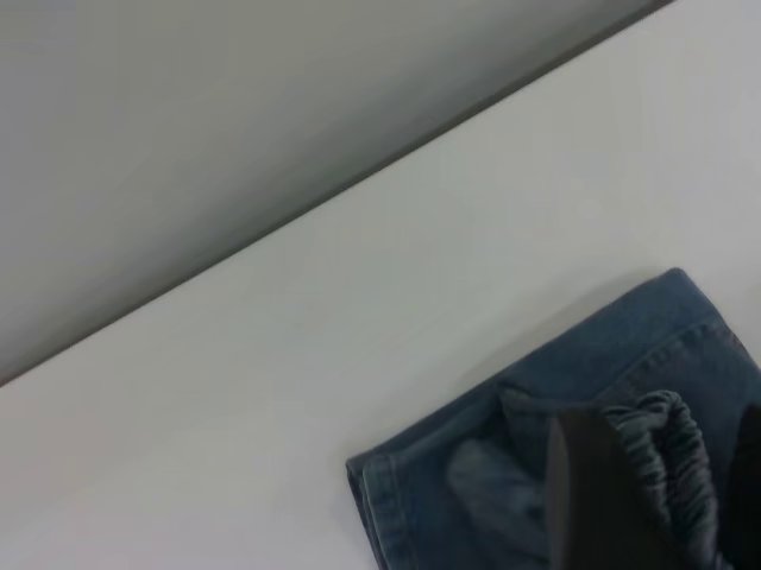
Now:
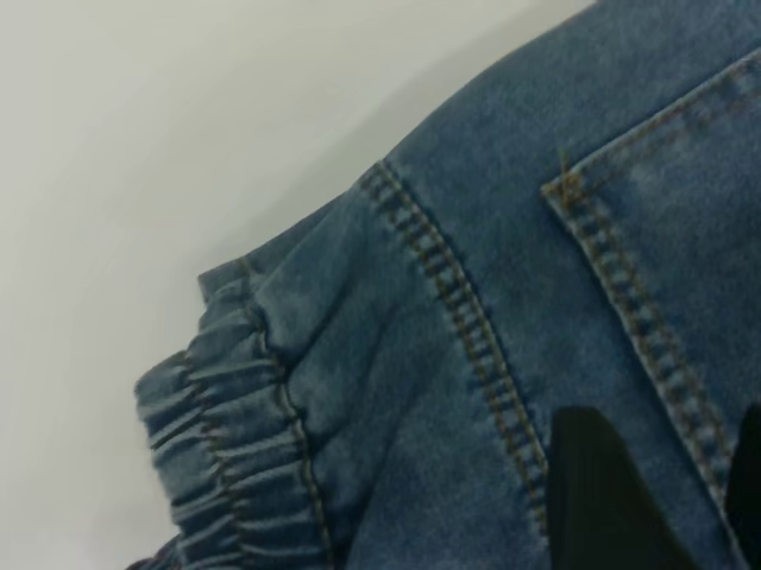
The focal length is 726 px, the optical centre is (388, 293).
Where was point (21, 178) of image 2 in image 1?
[294, 443]
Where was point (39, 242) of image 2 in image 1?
[304, 483]
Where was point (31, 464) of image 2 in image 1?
out of view
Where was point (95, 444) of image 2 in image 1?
out of view
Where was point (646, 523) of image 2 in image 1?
on the gripper
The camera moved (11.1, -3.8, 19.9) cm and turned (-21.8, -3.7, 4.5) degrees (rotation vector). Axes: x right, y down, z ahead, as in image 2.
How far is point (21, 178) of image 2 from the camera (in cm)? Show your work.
Same point in image 1: (294, 443)
Lens distortion: small
Corrected for the turn = (294, 443) rotated by (21.8, 3.7, -4.5) degrees = (343, 168)
Parallax in x = 343 − 21 = 322 px
Pixels from centre = 343 − 388 = -45 px
Depth = (focal length × move right − pixels from centre × move ahead) / parallax = (726 × 11.1 − (-45) × 19.9) / 322 = (8058.6 − (-895.5)) / 322 = 8954.1 / 322 = 27.8 cm
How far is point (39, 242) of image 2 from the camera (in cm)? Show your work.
Same point in image 1: (304, 483)
Lens distortion: small
Corrected for the turn = (304, 483) rotated by (21.8, 3.7, -4.5) degrees = (357, 206)
Parallax in x = 357 − 39 = 318 px
Pixels from centre = 357 − 388 = -31 px
Depth = (focal length × move right − pixels from centre × move ahead) / parallax = (726 × 11.1 − (-31) × 19.9) / 318 = (8058.6 − (-616.9)) / 318 = 8675.5 / 318 = 27.3 cm
